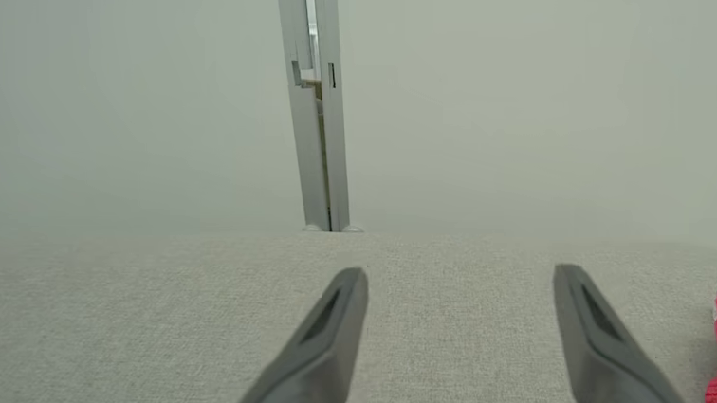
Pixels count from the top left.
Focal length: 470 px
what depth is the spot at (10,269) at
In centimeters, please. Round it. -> Roughly 44cm from the viewpoint.
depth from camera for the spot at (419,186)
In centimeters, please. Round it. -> It's 77cm away.
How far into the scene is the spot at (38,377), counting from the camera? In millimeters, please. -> Somewhere near 304mm.
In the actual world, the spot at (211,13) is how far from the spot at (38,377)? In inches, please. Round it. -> The distance is about 22in.
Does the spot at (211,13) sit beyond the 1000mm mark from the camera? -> No
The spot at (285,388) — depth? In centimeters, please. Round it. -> The spot at (285,388) sits about 8cm away.
